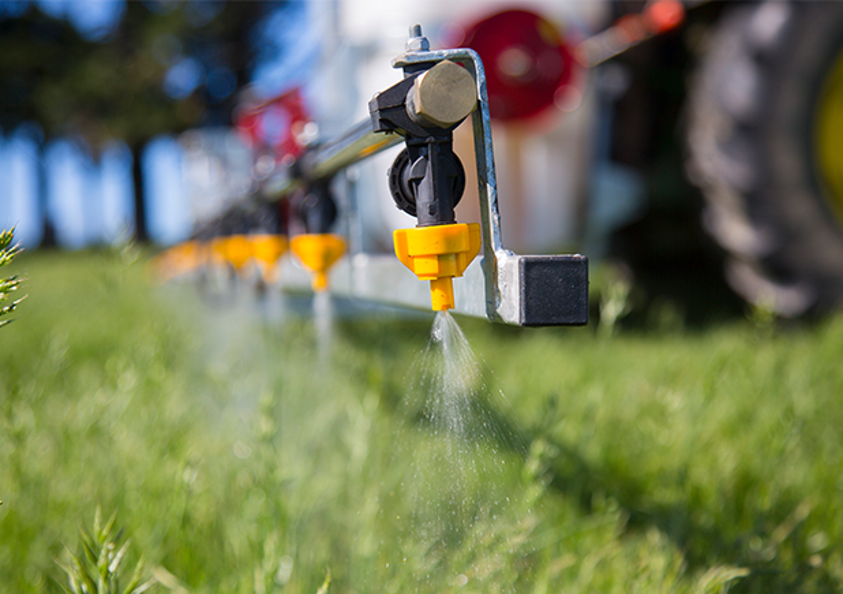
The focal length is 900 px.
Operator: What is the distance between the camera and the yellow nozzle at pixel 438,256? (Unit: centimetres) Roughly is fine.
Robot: About 44 centimetres from the camera.
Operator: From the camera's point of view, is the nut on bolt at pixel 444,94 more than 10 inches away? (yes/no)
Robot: yes
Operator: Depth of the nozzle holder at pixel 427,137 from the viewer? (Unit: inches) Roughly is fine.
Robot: The camera is 18 inches from the nozzle holder at pixel 427,137.
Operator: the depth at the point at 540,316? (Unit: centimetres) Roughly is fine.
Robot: Looks like 41 centimetres.
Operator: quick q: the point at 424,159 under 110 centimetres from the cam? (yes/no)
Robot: yes
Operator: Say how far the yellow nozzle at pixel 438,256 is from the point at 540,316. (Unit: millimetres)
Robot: I get 64 millimetres.
